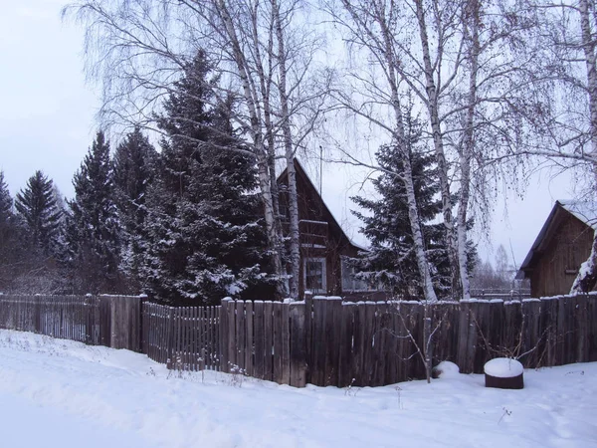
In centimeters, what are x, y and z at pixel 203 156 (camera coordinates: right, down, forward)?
(-272, -192, 1459)

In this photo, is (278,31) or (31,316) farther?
(31,316)

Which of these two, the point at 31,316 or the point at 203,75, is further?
the point at 31,316

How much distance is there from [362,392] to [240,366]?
2.53 metres

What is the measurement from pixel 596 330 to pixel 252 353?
754 centimetres

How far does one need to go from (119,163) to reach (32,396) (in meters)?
23.7

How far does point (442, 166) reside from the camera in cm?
1220

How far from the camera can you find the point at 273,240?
13773 mm

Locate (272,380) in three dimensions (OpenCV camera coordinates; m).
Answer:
(-0.45, 2.68, 8.70)

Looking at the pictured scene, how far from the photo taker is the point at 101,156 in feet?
121

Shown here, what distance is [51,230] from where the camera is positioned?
4759 centimetres

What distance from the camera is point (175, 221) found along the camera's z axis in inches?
556

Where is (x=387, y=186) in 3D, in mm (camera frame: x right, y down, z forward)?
(3492, -1463, 19969)

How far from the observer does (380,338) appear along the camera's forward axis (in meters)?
8.62

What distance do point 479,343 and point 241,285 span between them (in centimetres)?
631

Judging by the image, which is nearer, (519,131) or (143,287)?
(519,131)

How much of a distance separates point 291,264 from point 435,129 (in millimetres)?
5579

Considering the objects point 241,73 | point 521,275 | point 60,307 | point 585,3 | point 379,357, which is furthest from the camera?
point 521,275

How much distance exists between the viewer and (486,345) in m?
9.41

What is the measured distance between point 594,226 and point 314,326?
34.2 feet

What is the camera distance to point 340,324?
842 centimetres

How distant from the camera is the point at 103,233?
113 ft

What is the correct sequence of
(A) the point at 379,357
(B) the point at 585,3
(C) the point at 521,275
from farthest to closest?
1. (C) the point at 521,275
2. (B) the point at 585,3
3. (A) the point at 379,357
